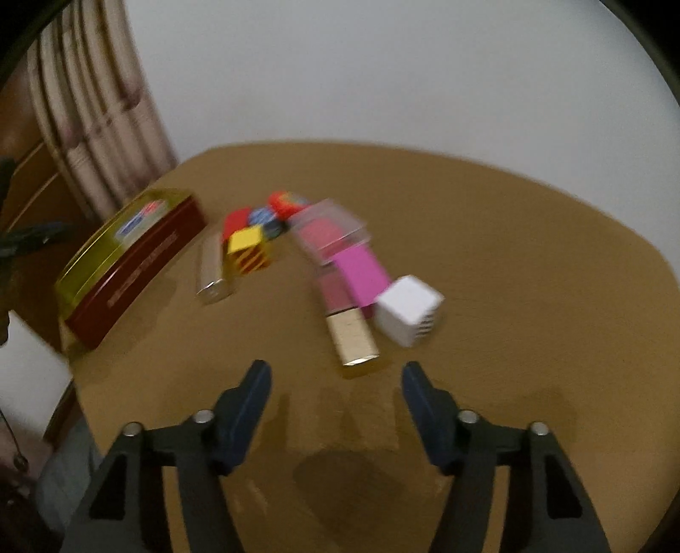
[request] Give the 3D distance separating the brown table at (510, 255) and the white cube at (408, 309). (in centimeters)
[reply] approx. 14 cm
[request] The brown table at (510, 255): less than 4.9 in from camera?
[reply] no
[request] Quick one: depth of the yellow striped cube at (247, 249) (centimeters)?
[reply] approx. 22 cm
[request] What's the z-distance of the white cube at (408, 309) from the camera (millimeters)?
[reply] approx. 157 mm
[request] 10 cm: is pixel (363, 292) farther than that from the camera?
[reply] yes
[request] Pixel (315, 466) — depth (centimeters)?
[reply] approx. 12 cm
